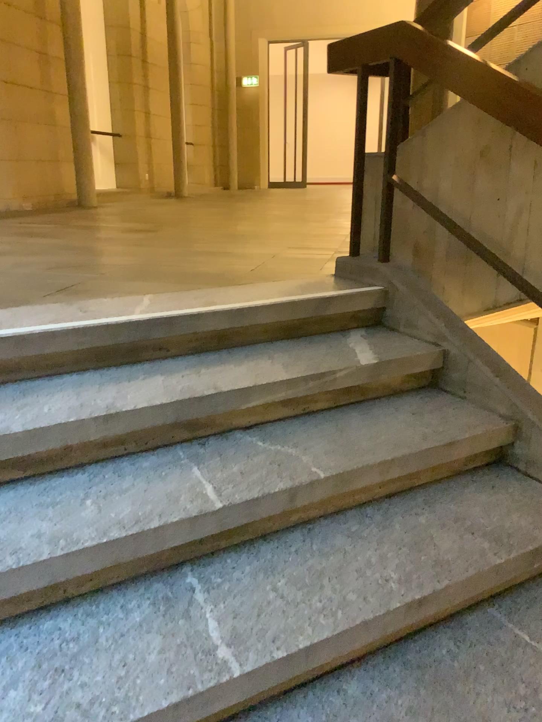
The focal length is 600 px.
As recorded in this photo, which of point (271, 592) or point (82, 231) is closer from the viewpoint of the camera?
point (271, 592)

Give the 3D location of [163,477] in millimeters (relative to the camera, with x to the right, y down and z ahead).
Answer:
(-270, 315, 1528)

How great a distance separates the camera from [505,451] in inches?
75.8

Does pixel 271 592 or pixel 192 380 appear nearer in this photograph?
pixel 271 592

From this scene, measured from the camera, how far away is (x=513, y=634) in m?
1.43

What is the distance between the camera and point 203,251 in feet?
10.5

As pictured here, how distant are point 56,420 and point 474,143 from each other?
1.65 meters

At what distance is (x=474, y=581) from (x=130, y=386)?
104 centimetres

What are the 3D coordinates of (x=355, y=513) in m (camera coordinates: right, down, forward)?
(0.24, 0.44, 1.64)

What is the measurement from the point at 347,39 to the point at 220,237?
5.27ft

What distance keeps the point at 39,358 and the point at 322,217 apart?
299cm

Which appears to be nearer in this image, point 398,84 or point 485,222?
point 485,222

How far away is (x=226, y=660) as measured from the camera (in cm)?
115

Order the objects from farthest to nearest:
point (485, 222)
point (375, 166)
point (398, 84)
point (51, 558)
point (375, 166)
point (398, 84)
point (485, 222)
point (51, 558)

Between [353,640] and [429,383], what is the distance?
1.08 meters

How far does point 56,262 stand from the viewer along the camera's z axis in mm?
2846

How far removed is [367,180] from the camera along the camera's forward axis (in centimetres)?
264

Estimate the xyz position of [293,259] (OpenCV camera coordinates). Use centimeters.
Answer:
(12, -46, 296)

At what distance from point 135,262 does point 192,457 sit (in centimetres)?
150

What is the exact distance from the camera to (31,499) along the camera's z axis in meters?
1.42

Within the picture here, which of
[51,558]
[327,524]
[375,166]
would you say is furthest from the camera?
[375,166]

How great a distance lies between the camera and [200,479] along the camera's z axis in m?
1.51

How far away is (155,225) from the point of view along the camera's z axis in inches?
163
